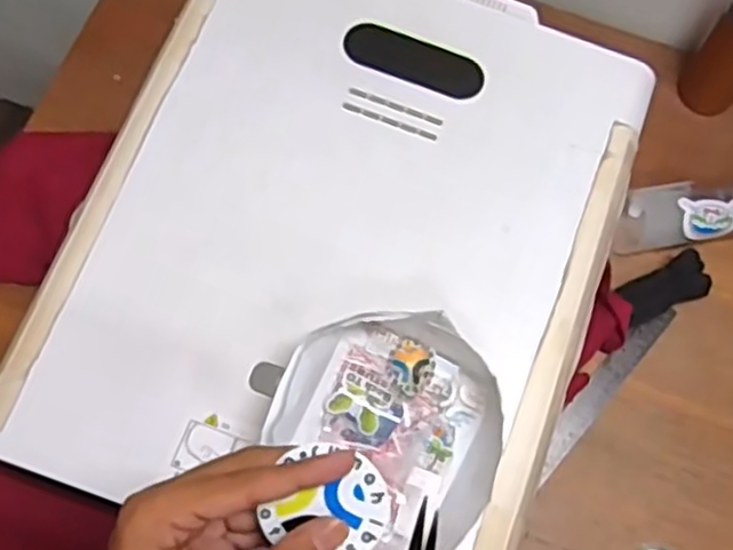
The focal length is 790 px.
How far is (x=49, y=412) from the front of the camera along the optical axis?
562mm

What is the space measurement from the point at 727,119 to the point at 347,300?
554mm

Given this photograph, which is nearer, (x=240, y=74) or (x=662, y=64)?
(x=240, y=74)

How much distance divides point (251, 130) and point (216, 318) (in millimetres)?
162

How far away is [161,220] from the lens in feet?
2.033

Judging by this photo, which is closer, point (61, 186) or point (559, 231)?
point (559, 231)

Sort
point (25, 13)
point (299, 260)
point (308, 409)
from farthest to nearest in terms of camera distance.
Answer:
point (25, 13), point (299, 260), point (308, 409)

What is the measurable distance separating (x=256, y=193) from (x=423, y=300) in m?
0.157

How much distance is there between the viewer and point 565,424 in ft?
2.471

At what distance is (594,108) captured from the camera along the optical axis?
0.681m

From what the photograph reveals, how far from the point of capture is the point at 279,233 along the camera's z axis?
0.624 m

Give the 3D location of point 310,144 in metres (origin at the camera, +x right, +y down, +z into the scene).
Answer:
(-0.046, -0.105, 0.657)

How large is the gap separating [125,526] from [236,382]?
0.842 ft

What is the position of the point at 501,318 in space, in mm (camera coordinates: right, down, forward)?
(105, 34, 614)

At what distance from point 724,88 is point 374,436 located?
1.857 feet

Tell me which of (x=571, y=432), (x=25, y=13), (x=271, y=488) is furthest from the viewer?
(x=25, y=13)

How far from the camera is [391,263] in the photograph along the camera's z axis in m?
0.622

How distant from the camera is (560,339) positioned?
611mm

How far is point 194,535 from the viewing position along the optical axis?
350 millimetres

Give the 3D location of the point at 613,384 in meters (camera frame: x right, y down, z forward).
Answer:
(0.246, 0.110, 0.776)

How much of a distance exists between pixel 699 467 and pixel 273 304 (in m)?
0.453

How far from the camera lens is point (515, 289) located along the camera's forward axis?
62.4 cm

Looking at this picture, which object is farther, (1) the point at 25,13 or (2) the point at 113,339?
(1) the point at 25,13
